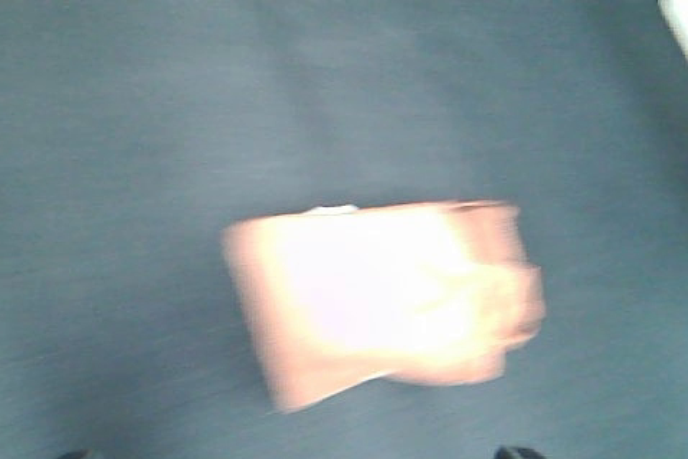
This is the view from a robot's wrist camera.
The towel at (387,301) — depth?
Approximately 17.9 in.
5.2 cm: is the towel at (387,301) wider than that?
Yes.
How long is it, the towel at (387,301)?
Approximately 8.1 in.
